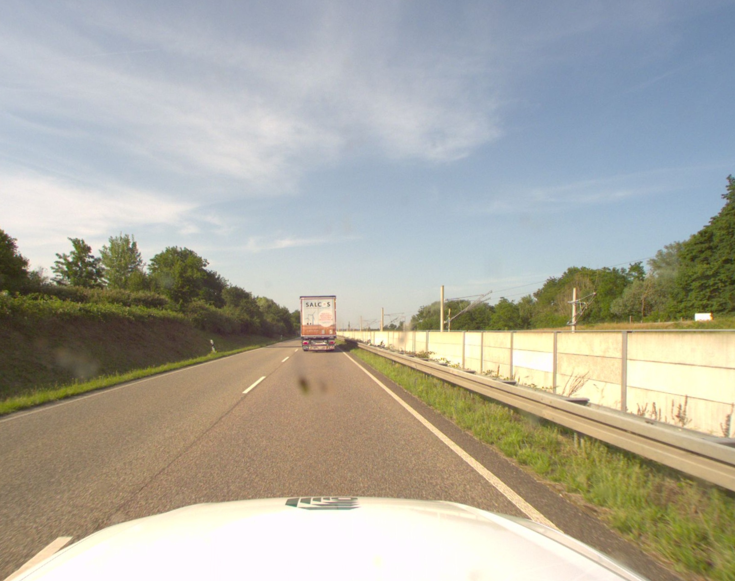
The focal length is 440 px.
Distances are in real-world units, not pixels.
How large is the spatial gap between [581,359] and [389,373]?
1094cm

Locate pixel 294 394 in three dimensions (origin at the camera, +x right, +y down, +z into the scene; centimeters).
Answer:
(-182, 249, 1031)

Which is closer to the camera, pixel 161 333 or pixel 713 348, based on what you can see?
pixel 713 348

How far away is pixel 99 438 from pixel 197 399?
12.1 ft

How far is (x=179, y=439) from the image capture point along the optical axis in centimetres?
582

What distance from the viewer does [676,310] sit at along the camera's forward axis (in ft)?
225

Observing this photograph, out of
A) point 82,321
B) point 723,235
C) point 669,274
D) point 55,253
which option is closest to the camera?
point 82,321

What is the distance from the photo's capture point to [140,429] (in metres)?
6.39

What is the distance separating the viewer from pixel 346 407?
28.4ft

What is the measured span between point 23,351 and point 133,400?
793 centimetres

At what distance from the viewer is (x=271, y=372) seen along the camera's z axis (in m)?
15.7

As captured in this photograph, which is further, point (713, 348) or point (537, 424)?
point (713, 348)

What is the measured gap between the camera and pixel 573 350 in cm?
2177

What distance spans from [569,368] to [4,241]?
123 feet

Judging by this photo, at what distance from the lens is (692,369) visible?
49.7 feet

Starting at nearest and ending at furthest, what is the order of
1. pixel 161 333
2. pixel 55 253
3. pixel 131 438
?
pixel 131 438
pixel 161 333
pixel 55 253

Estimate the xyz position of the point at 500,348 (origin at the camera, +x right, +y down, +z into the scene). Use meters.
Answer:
(8.38, 3.87, 29.90)

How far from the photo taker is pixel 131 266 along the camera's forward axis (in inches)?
2589

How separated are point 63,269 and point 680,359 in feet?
189

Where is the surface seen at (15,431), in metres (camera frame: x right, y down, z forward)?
(-5.56, 2.17, 6.16)

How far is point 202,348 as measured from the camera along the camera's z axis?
3275cm

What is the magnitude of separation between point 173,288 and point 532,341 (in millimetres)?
31320

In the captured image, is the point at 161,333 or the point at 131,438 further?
the point at 161,333
